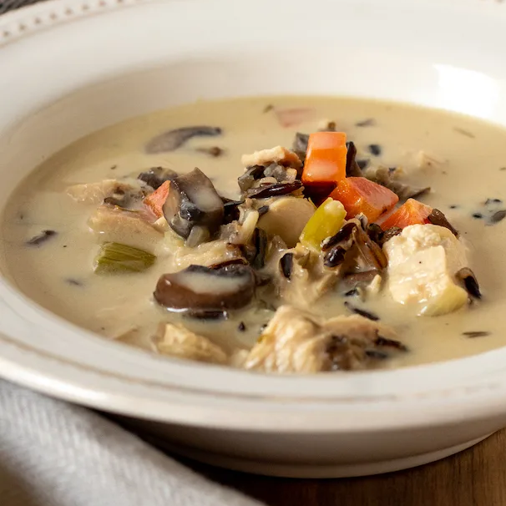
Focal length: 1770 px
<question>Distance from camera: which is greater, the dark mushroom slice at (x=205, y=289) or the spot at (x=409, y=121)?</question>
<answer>spot at (x=409, y=121)</answer>
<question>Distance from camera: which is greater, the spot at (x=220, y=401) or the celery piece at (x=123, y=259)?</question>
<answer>celery piece at (x=123, y=259)</answer>
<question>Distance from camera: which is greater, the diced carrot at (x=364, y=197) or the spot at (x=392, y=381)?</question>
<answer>diced carrot at (x=364, y=197)</answer>
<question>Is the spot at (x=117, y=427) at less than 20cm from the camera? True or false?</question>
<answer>False</answer>
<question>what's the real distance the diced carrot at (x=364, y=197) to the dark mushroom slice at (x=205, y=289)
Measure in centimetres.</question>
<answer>7.6</answer>
